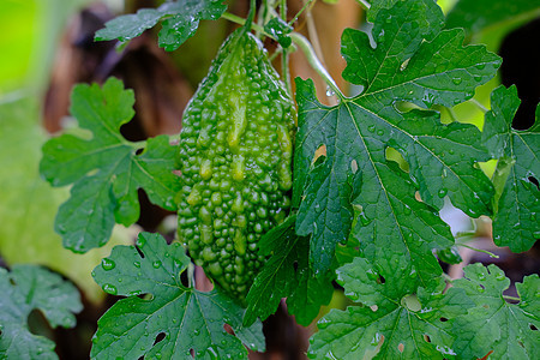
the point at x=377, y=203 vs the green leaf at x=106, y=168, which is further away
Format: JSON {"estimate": "green leaf at x=106, y=168"}
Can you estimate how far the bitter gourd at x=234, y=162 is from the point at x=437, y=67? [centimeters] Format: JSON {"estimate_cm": 10.0}
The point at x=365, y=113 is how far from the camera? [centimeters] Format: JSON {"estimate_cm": 34.5}
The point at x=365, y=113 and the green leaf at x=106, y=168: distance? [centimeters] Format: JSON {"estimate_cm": 14.6}
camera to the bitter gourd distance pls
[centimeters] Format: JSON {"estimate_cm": 35.8}
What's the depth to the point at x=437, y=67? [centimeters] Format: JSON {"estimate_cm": 33.6}
